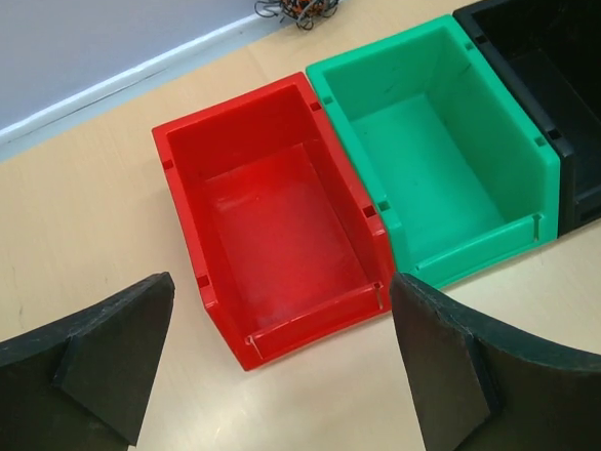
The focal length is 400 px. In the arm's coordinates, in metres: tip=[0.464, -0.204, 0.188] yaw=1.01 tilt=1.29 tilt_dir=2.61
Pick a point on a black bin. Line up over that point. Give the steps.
Black bin: pixel (550, 38)
Where the gripper would land: (310, 339)
Gap right in the image ≈ 0.220 m
Gap up in the image ≈ 0.257 m
Image right, in the arm's axes = (cos(yaw), sin(yaw)) = (cos(1.01), sin(1.01)) = (0.532, 0.847)
Image up, in the arm's axes = (-sin(yaw), cos(yaw)) = (-0.847, 0.532)
Move = gap right × image right + gap up × image up = 0.220 × (0.532, 0.847) + 0.257 × (-0.847, 0.532) = (-0.101, 0.323) m
New position = tip + move = (0.464, -0.204) + (-0.101, 0.323) = (0.363, 0.119) m
Length of the move = √((-0.101)² + 0.323²) = 0.338 m
Lined up before the move (within 0.02 m)? 0.338 ≥ 0.02, so no
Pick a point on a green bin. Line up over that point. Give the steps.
Green bin: pixel (455, 166)
Where the gripper would land: (310, 339)
Gap right in the image ≈ 0.126 m
Gap up in the image ≈ 0.144 m
Image right, in the arm's axes = (cos(yaw), sin(yaw)) = (cos(1.01), sin(1.01)) = (0.532, 0.847)
Image up, in the arm's axes = (-sin(yaw), cos(yaw)) = (-0.847, 0.532)
Move = gap right × image right + gap up × image up = 0.126 × (0.532, 0.847) + 0.144 × (-0.847, 0.532) = (-0.055, 0.183) m
New position = tip + move = (0.464, -0.204) + (-0.055, 0.183) = (0.409, -0.021) m
Length of the move = √((-0.055)² + 0.183²) = 0.191 m
Lined up before the move (within 0.02 m)? 0.191 ≥ 0.02, so no
